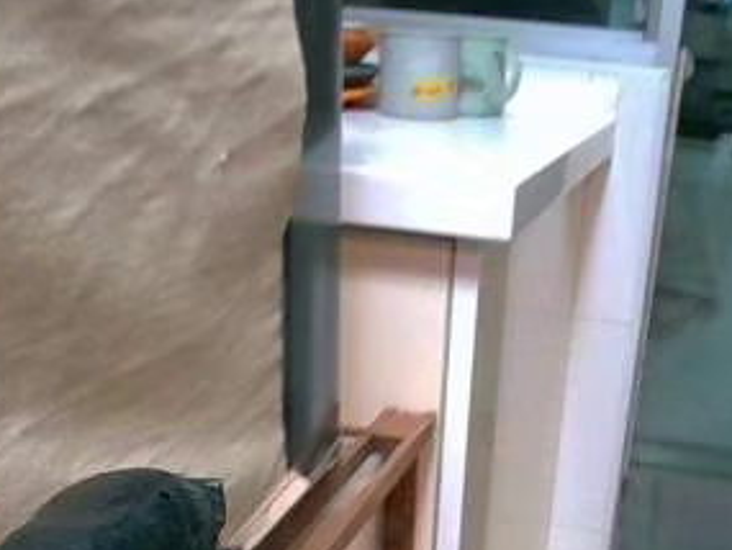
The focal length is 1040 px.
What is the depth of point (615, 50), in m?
1.050
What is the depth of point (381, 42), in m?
0.944
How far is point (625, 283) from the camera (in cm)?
109.4
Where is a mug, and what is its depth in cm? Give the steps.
Position in the image: (414, 60)
Edge pixels: (378, 75), (458, 75)
Size in the image = 458 - 378 = 80 px
Physical size ~ 7.3 cm
Depth = focal length * physical size / size in the image = 1040 * 7.3 / 80 = 94.9 cm
